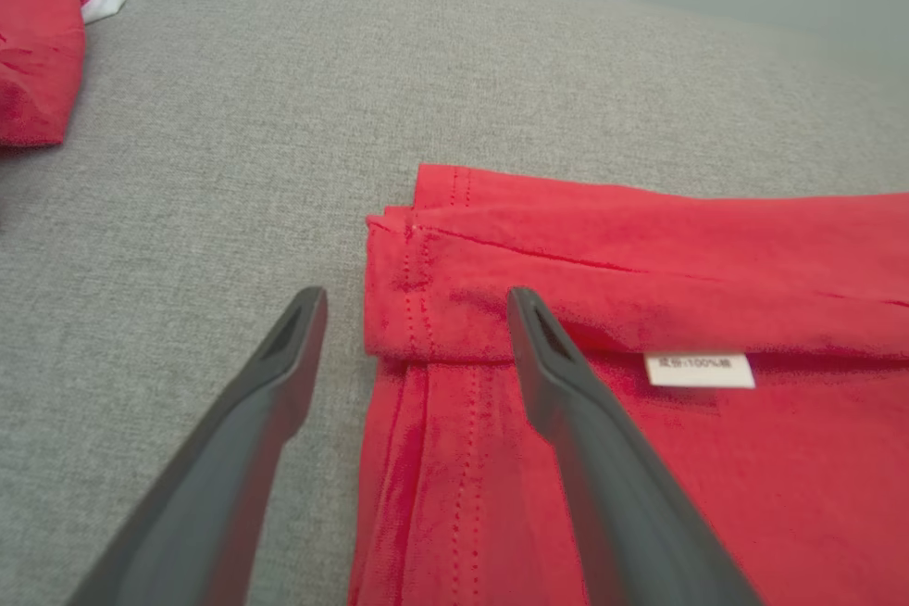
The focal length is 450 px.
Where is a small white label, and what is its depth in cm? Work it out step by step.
Location: (698, 371)
Edge pixels: (647, 370), (751, 370)
Size in pixels = 751 - 647 = 104 px
Physical size: about 2.8 cm
Depth = focal length * physical size / size in pixels = 450 * 2.8 / 104 = 12.1 cm
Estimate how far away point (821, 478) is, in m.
0.117
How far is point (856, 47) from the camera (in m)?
0.322
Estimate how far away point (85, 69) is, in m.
0.208
